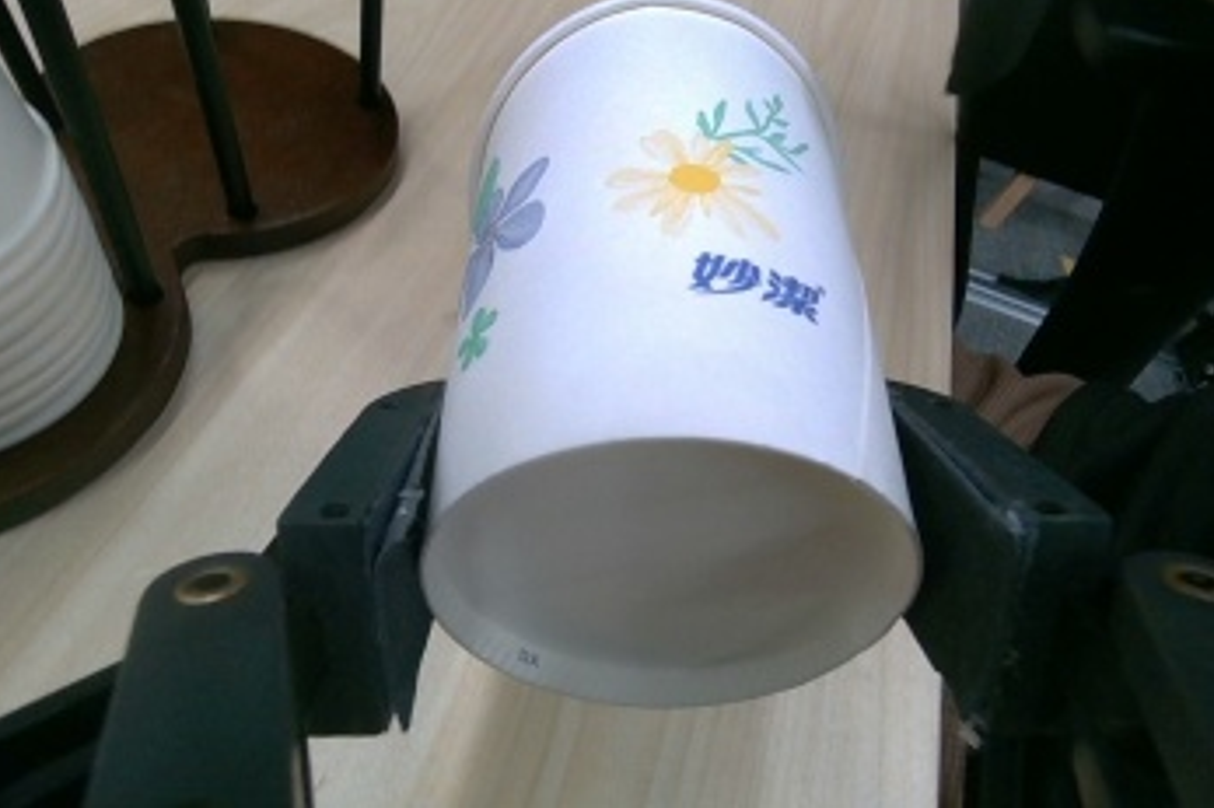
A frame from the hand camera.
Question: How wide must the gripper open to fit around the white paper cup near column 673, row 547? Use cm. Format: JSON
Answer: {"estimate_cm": 4.3}

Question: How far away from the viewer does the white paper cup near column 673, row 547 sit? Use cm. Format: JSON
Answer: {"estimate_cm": 7.0}

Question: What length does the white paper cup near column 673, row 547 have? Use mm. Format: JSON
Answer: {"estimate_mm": 90}

